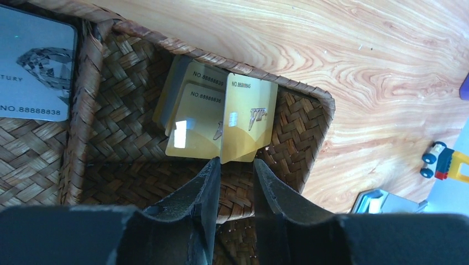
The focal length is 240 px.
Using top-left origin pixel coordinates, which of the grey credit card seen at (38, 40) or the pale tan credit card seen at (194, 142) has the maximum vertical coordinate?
The pale tan credit card.
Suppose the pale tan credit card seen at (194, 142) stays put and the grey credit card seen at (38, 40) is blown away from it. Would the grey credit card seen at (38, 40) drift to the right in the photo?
No.
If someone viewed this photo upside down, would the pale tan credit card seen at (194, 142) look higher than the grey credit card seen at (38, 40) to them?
Yes.
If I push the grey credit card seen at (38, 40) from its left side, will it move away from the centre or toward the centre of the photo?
Toward the centre.
